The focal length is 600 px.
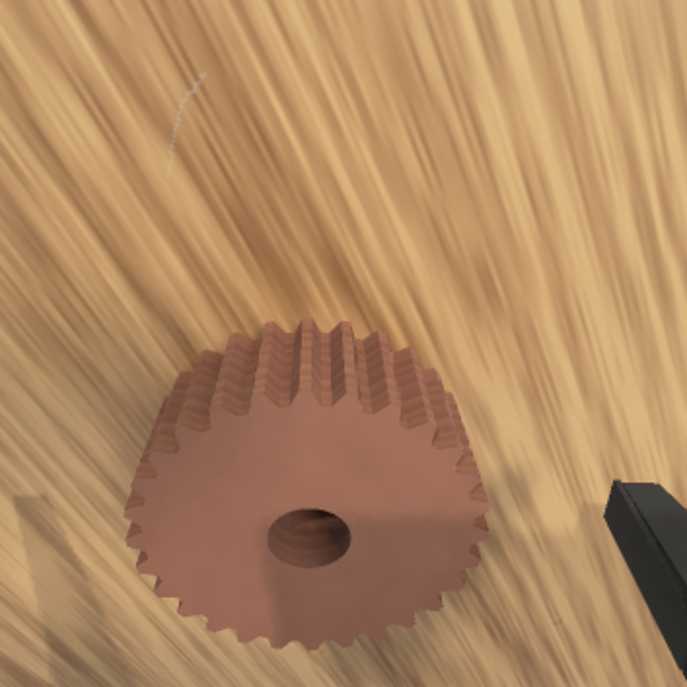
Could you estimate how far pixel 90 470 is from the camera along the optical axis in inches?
4.65

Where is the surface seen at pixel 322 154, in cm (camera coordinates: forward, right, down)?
(8.8, -0.3, -2.8)

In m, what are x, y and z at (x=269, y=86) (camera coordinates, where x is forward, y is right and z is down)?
(0.083, -0.011, -0.037)

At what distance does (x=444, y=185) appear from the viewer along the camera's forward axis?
3.60 inches

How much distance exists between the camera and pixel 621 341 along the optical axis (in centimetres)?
10.7

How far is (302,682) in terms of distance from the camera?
0.16 meters

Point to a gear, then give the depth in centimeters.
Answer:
(298, 466), 9.1 centimeters

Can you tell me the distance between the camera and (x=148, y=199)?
9.1 centimetres

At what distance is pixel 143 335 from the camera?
0.10 m

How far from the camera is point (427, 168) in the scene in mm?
90

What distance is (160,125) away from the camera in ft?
0.28
